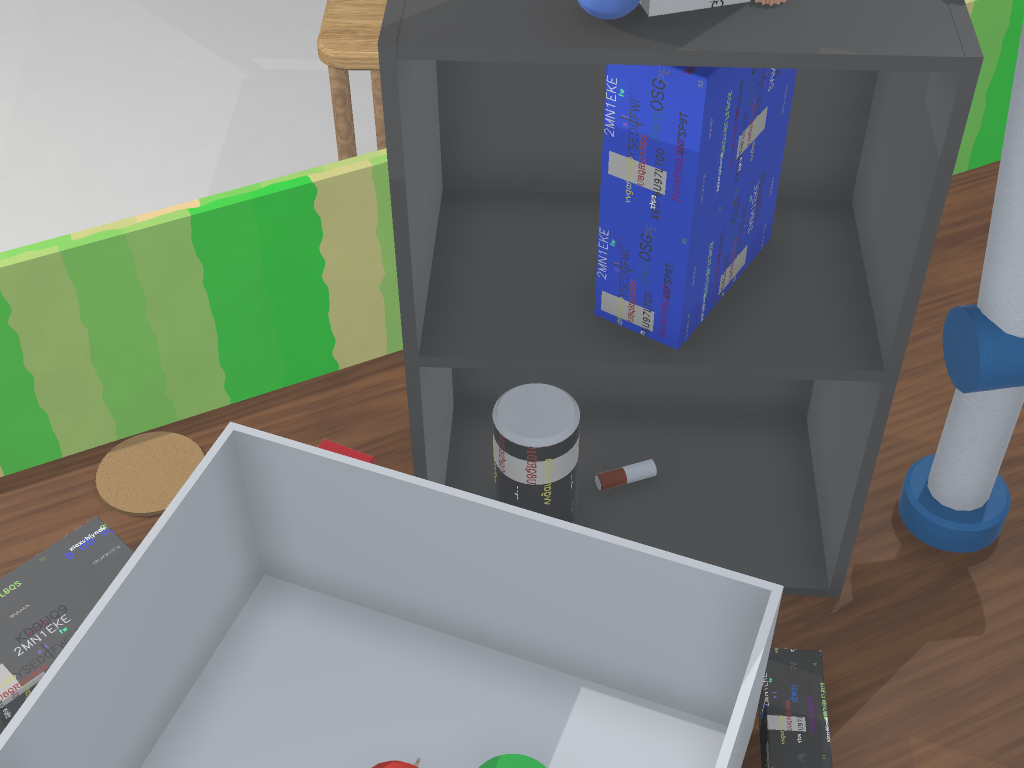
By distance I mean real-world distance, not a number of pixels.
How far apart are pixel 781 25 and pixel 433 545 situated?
0.432 meters

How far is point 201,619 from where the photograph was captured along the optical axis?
3.338 feet

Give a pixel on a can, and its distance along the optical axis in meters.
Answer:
(537, 450), 1.034 meters

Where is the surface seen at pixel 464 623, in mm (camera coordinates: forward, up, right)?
(1045, -179, -35)

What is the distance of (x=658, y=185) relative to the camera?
852 millimetres

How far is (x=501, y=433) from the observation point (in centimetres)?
104.1

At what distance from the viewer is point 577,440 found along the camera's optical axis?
105.9 centimetres

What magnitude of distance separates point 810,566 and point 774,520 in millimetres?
52

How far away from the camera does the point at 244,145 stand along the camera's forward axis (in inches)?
101.70

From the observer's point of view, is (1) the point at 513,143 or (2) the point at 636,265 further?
(1) the point at 513,143

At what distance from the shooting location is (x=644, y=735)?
100.1 centimetres

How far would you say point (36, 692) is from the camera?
836 mm

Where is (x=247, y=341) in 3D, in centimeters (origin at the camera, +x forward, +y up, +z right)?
(133.5, 4.1, -25.2)

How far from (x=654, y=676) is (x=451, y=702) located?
150 millimetres

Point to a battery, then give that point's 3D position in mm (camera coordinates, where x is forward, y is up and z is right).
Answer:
(625, 475), at (1151, -75, 93)

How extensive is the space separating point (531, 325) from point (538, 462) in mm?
136

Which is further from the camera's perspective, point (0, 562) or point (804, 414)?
point (804, 414)

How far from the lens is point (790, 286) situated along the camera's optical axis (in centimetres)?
97.7

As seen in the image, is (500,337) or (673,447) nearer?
(500,337)
